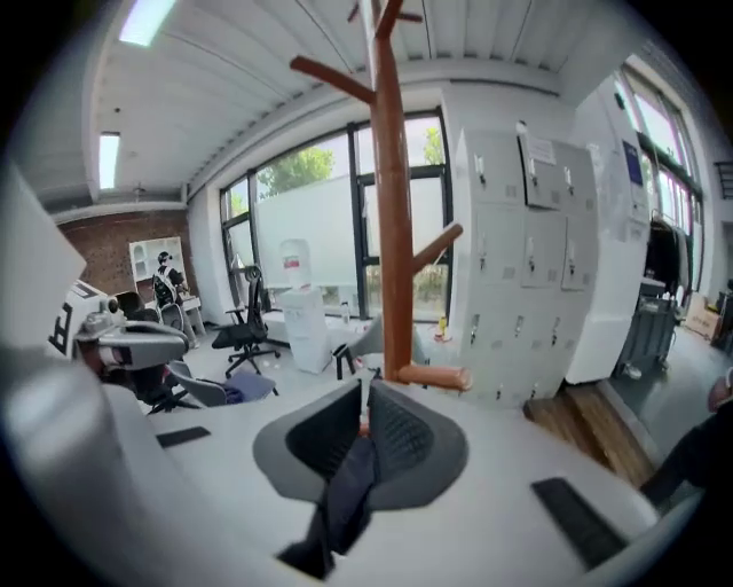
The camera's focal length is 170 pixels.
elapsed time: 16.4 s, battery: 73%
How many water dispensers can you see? Just one.
Which of these two is further from the camera: the point at (x=485, y=399), the point at (x=227, y=320)? Answer in a sentence. The point at (x=227, y=320) is the farther one.
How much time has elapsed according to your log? 16.4 s
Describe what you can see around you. You are in a bright room with large windows, a ribbed white ceiling and a brick wall at the far end. A brown wooden post with pegs stands in front of you, with grey lockers to its right and office chairs and a water dispenser to its left. Someone wearing a backpack is in the background on the left.
Find the depth of the short peg at (x=434, y=375). In meters, please. Answer in a sentence. It's roughly 0.14m from the lens.
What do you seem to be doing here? You seem to be working at a wooden stand with branch-like pegs, possibly to hang something on it or take something off.
I'd like the distance from the camera to the point at (x=270, y=361). In meters, please. Answer in a sentence. The camera is 1.95m from the point at (x=270, y=361).
distance from camera to the point at (x=250, y=165)? In meters, please. Tell me briefly. Close to 1.90m.
